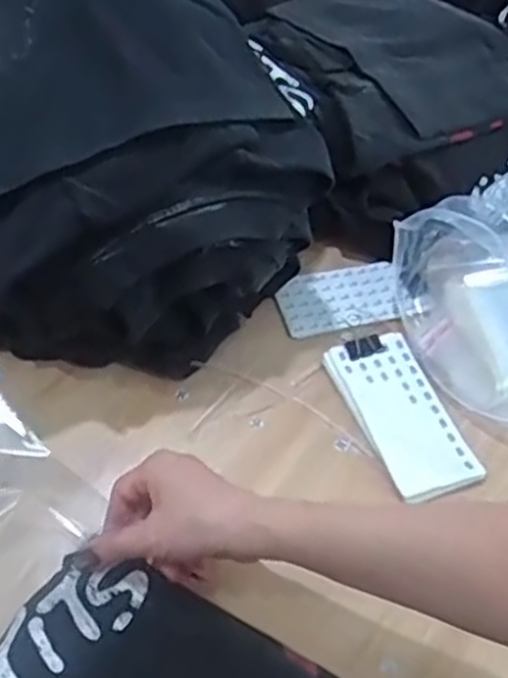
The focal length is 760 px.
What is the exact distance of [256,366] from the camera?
63.7cm

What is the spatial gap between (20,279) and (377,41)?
1.553 ft

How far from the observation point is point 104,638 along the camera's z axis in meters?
0.483

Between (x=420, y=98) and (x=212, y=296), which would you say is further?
(x=420, y=98)

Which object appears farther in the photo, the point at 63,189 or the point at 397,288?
the point at 397,288

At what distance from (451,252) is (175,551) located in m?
0.361

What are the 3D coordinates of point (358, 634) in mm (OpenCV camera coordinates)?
(68, 192, 515)

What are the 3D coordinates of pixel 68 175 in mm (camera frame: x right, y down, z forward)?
(-129, -114, 520)

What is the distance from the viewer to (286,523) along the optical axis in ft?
1.476

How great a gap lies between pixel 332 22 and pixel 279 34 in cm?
6.1

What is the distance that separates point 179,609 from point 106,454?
0.132 meters

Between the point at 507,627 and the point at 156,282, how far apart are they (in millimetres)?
309

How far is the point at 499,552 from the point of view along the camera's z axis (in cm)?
40.2

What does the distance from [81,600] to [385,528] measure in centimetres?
20.0

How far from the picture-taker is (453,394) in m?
0.630

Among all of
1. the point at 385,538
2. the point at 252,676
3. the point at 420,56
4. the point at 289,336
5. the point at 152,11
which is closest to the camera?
the point at 385,538

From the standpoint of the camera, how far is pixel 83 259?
521mm

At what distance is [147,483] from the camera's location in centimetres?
50.2

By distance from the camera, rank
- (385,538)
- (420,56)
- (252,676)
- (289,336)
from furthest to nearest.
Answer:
(420,56) > (289,336) > (252,676) > (385,538)

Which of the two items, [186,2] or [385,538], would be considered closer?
[385,538]

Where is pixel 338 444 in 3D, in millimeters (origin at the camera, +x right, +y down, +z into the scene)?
(66, 82, 602)

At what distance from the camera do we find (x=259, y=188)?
551mm

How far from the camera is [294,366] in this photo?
0.646 meters
